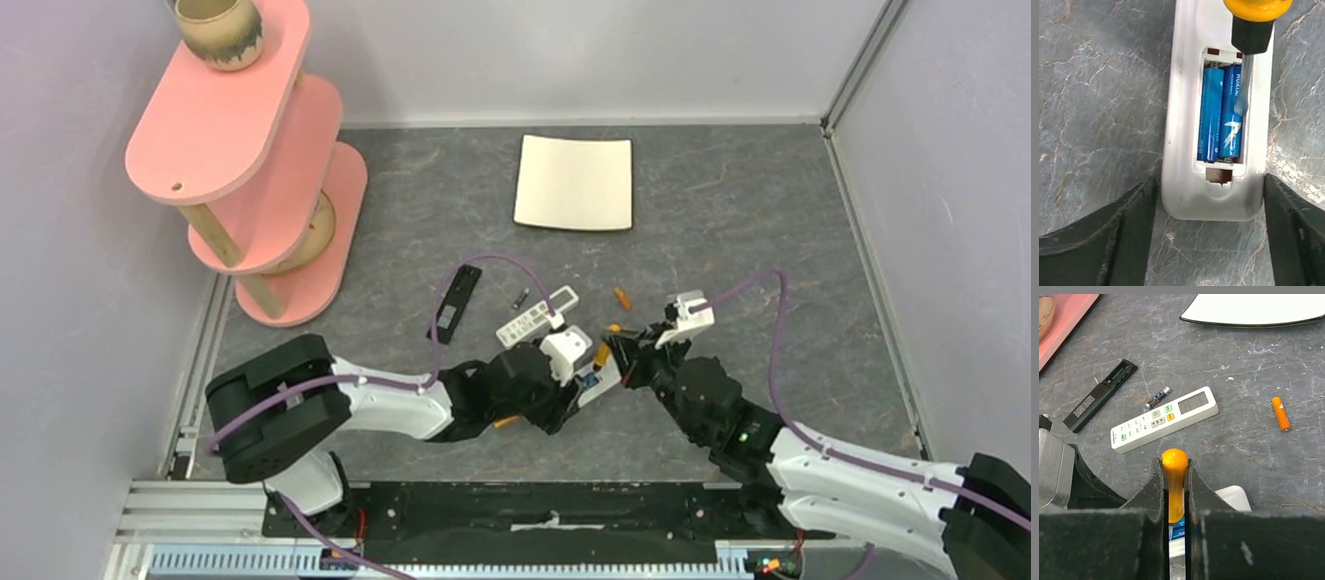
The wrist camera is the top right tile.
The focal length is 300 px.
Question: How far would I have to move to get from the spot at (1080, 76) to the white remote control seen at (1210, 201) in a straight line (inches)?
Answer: Around 3.5in.

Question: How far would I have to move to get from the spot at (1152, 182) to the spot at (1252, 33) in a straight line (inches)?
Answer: Around 3.3in.

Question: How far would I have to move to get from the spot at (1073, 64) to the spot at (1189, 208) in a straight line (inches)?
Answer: Around 3.6in.

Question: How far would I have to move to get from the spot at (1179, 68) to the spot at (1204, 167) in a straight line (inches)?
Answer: Around 1.8in.

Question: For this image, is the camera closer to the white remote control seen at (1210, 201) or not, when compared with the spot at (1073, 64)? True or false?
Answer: True.

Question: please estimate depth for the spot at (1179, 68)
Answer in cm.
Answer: Its depth is about 13.7cm.

